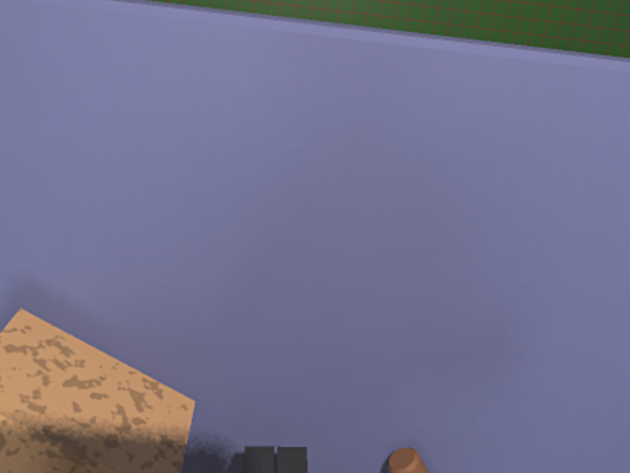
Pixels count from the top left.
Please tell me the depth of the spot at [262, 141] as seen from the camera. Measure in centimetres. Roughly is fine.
14 cm.
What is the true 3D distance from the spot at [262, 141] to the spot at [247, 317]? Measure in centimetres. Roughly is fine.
5 cm.
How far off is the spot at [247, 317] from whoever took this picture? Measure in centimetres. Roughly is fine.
16 cm.
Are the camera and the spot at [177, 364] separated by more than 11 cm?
Yes.
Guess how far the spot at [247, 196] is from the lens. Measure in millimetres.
144 mm.
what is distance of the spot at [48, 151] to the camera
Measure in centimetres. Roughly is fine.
14 cm.
